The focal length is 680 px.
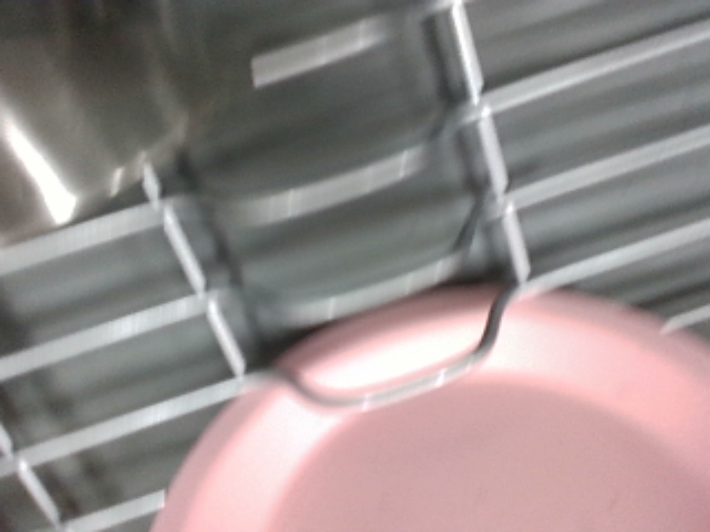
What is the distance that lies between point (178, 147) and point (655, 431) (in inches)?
6.00

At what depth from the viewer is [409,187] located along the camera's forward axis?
209 mm

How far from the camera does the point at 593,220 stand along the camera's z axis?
0.219 meters

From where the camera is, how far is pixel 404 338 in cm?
20.2

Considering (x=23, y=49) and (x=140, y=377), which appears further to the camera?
(x=140, y=377)

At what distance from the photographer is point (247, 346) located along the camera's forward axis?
22.1cm

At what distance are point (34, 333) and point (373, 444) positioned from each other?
0.109 m

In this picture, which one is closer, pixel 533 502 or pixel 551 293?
pixel 533 502

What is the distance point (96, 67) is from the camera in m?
0.184

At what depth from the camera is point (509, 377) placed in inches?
7.89

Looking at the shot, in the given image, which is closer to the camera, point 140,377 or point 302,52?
point 302,52

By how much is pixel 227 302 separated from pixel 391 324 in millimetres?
53

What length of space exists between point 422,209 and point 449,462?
0.250 ft

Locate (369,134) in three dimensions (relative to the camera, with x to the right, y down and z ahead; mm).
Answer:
(1, -39, 201)

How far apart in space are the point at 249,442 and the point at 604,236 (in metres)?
0.129

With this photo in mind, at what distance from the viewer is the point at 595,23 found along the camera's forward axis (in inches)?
7.77

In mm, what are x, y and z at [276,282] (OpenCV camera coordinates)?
(-29, 6, 214)

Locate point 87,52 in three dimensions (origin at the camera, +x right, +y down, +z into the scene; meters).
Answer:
(-0.074, -0.057, 0.182)

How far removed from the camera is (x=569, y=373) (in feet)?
0.637

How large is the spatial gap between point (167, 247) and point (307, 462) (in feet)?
0.249

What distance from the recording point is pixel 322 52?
192 mm
